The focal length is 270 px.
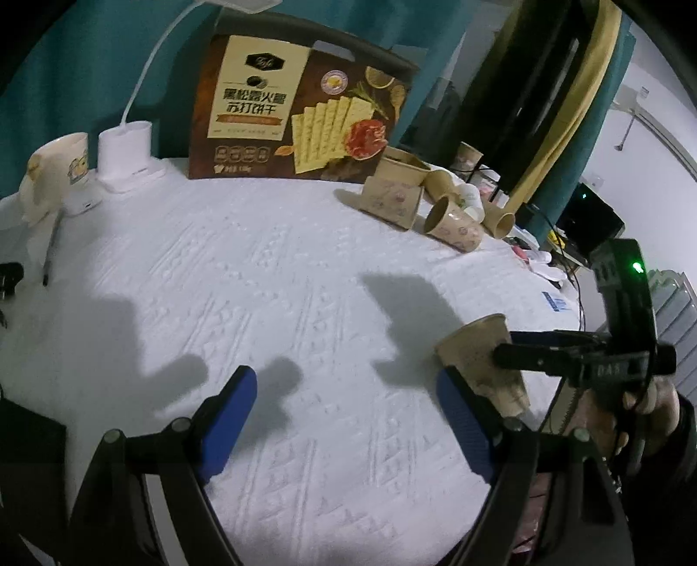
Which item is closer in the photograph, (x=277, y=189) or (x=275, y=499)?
(x=275, y=499)

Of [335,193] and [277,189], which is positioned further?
[335,193]

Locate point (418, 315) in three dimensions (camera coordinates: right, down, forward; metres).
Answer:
(0.078, 0.020, 0.279)

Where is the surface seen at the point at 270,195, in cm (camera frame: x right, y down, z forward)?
(-10.4, -14.1, 34.5)

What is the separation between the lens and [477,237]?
0.391m

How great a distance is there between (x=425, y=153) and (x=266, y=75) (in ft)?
4.026

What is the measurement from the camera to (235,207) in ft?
0.978

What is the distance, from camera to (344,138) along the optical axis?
38.4 centimetres

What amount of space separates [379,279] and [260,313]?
14.1cm

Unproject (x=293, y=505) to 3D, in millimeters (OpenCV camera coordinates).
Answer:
(-31, 125, 122)

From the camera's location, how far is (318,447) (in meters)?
0.154

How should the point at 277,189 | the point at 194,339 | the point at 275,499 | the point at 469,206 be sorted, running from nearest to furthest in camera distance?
the point at 275,499 < the point at 194,339 < the point at 277,189 < the point at 469,206

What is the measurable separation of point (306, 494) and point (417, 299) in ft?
0.755

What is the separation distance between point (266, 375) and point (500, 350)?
0.174 m

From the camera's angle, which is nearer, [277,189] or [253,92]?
[253,92]

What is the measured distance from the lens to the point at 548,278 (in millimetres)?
522

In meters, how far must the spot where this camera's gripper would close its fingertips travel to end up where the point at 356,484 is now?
0.089

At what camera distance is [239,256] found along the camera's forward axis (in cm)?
24.6

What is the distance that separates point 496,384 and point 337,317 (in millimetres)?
149

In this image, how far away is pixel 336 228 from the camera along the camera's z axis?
0.338 metres

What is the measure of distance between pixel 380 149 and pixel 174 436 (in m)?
0.497

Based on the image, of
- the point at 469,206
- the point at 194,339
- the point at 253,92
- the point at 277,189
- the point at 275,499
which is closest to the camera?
the point at 275,499

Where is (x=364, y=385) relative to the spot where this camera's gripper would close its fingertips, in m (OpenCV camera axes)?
(0.015, 0.034, 0.069)

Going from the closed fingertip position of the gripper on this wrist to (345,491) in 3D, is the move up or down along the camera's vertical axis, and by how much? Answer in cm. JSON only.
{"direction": "down", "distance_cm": 9.0}

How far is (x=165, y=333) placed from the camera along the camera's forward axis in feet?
0.541

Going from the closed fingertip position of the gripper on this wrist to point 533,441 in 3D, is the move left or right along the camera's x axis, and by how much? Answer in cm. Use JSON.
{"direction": "right", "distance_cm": 5.9}

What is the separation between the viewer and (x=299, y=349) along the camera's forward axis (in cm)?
20.2
